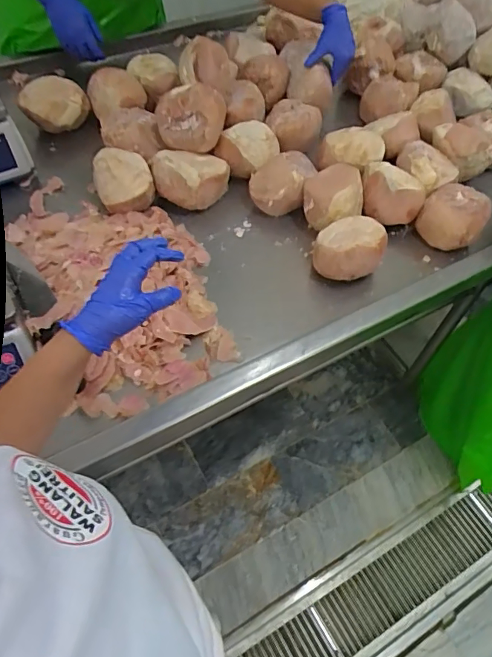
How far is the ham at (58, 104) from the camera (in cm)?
106.6
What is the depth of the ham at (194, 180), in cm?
97.8
